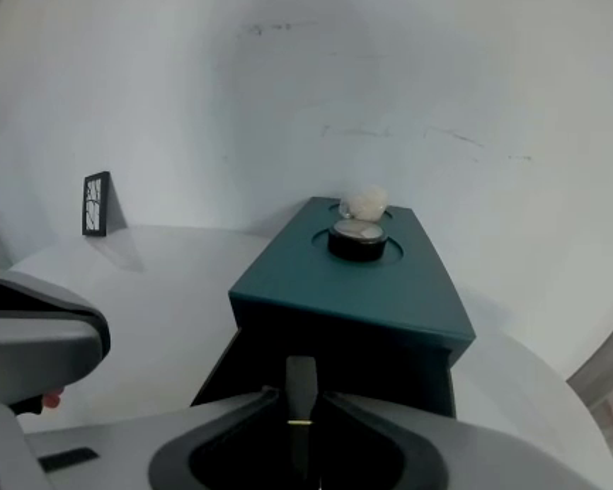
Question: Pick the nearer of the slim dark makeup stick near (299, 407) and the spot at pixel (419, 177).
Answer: the slim dark makeup stick near (299, 407)

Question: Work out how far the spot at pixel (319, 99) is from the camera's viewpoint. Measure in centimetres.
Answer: about 26.2 cm

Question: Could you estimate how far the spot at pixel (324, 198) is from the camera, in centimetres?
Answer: about 31.0 cm

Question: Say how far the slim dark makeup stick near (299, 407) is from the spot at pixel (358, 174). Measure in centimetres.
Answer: about 28.1 cm

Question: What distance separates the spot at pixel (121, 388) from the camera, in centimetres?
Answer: about 11.0 cm

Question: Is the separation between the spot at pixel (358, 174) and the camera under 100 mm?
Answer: no

